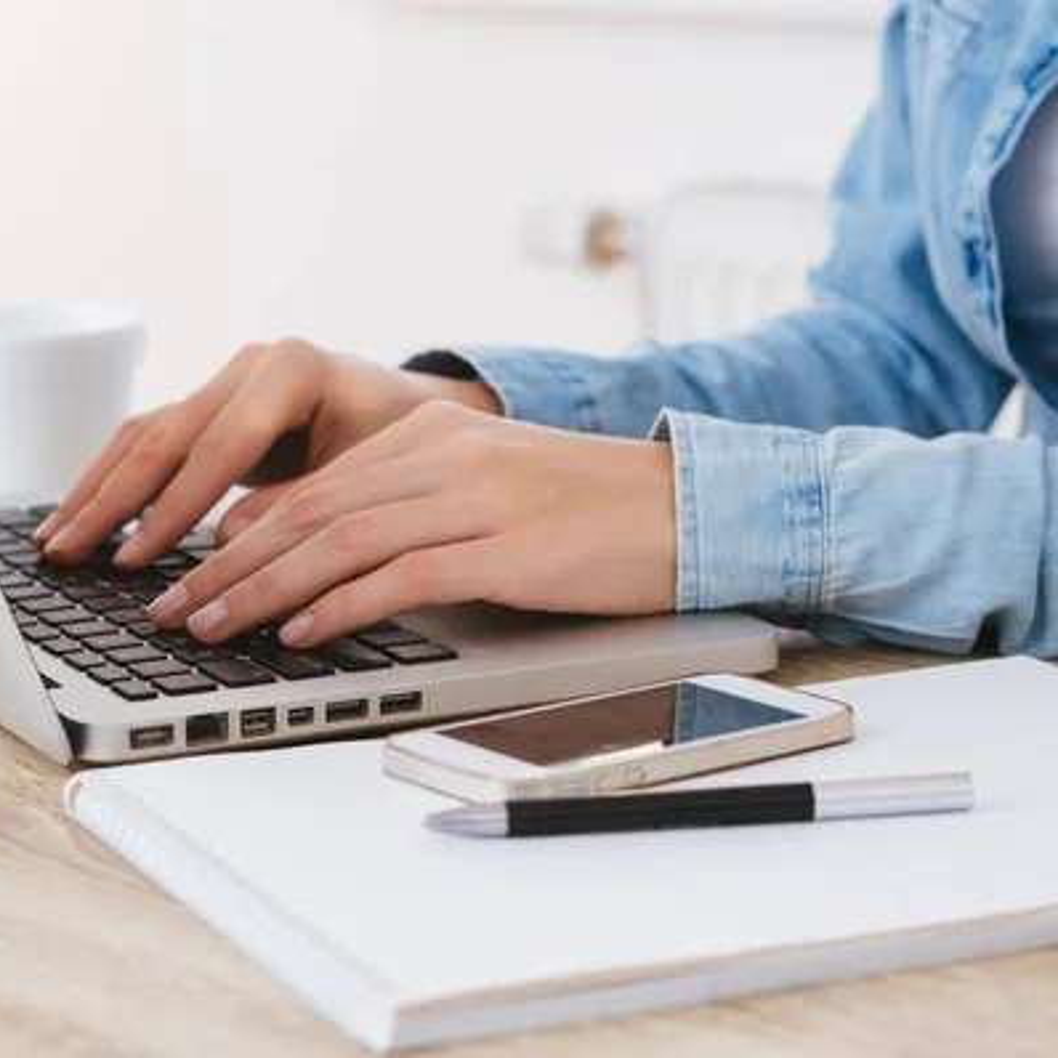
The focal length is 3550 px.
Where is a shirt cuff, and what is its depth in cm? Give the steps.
Pixel: (748, 517)
Edge pixels: (713, 418), (782, 615)
Apparent span = sqrt((782 - 713)^2 + (615 - 418)^2) = 209 px
True span: about 6.1 cm
Distance from the camera = focal length * true span / apparent span = 3550 * 6.1 / 209 = 103.6 cm
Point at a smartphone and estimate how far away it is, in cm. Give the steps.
Pixel: (618, 740)
Edge pixels: (384, 766), (851, 713)
Apparent span = sqrt((851 - 384)^2 + (766 - 713)^2) = 470 px
True span: about 12.0 cm
Distance from the camera = focal length * true span / apparent span = 3550 * 12.0 / 470 = 90.6 cm
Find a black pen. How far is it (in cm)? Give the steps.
Pixel: (713, 809)
Edge pixels: (426, 820), (974, 793)
Apparent span = sqrt((974 - 426)^2 + (820 - 793)^2) = 549 px
True span: about 13.3 cm
Distance from the camera = focal length * true span / apparent span = 3550 * 13.3 / 549 = 86.0 cm
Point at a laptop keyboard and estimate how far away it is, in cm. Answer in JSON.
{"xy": [144, 649], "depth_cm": 99.9}
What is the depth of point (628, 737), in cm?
90.3
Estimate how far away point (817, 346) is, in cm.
133.2
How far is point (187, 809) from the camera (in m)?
0.881
